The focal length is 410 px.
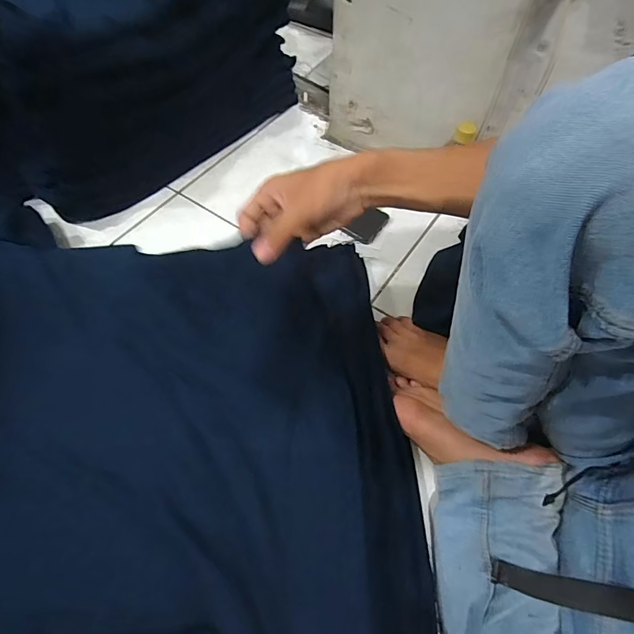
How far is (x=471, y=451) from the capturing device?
0.46 meters

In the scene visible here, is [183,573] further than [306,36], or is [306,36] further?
[306,36]

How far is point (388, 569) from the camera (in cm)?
39.4

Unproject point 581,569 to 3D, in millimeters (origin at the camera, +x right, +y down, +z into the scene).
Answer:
(243, 232, 378)

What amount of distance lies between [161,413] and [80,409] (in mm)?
95

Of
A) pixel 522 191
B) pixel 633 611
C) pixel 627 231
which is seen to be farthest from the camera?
pixel 633 611

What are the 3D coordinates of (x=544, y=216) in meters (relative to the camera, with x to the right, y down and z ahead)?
(0.105, -0.047, 0.191)

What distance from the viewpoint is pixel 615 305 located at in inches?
7.46

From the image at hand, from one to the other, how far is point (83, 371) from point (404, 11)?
65.4cm

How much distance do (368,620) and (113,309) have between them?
1.457 ft

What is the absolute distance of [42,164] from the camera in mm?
596

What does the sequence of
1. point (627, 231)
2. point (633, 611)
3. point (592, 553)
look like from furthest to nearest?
point (592, 553) → point (633, 611) → point (627, 231)

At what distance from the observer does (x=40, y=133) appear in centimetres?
56.6

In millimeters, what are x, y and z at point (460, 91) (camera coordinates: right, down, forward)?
(218, -343, 626)

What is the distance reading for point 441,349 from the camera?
1.773ft

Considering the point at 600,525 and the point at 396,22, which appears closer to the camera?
the point at 600,525

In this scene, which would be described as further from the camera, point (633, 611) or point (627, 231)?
point (633, 611)

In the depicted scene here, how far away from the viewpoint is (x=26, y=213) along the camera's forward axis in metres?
0.59

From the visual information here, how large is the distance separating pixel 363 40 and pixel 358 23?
24mm

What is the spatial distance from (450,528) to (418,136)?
610 mm

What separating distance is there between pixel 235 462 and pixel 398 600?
0.21m

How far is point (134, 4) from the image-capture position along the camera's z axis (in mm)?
558

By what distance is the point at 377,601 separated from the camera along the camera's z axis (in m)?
0.37
